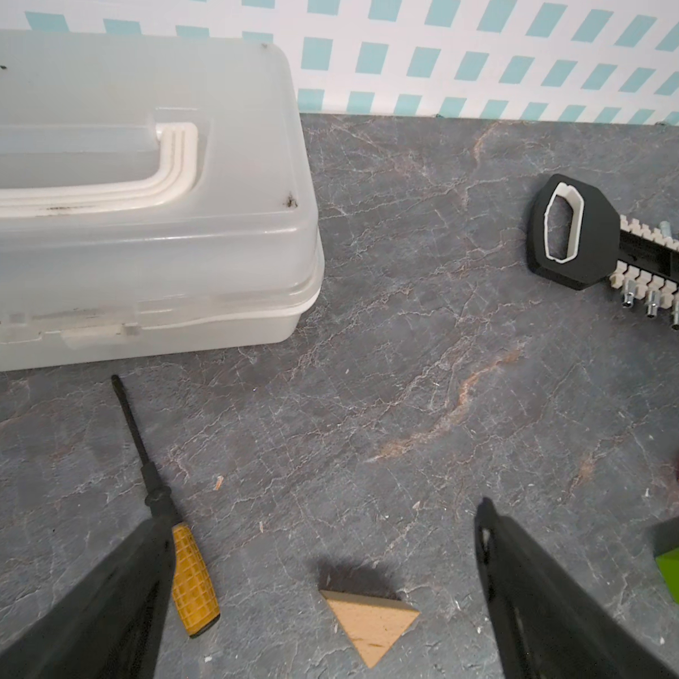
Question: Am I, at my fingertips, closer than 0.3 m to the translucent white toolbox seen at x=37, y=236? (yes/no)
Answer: Yes

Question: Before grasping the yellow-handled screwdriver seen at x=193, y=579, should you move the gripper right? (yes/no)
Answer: No

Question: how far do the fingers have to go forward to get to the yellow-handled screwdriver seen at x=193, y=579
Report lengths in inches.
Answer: 2.8 in

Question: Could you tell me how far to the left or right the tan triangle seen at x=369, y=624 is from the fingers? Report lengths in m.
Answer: 0.028 m to the right

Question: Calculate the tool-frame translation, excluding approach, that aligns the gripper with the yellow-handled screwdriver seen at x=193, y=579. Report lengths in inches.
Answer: 2.9 in to the left, 5.1 in down

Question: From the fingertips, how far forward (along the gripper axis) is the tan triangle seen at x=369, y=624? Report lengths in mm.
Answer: 60 mm

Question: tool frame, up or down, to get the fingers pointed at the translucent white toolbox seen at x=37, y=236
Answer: Up

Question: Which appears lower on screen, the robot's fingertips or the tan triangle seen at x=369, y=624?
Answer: The tan triangle seen at x=369, y=624

